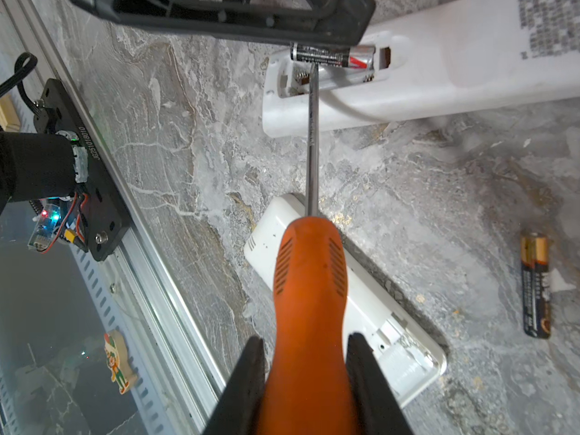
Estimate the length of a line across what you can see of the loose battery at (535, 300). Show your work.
Real size ≈ 4.4 cm
Opposite edges: (534, 233), (536, 338)
Size in the image = √((536 − 534)² + (338 − 233)²) = 105 px
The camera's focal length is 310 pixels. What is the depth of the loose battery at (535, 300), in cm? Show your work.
Distance from the camera = focal length × real size / size in the image = 310 × 4.4 / 105 = 13.0 cm
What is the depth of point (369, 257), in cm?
18.2
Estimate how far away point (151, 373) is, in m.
0.294
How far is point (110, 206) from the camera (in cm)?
29.9
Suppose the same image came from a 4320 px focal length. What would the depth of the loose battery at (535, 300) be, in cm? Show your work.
Distance from the camera = focal length × real size / size in the image = 4320 × 4.4 / 105 = 181.0 cm
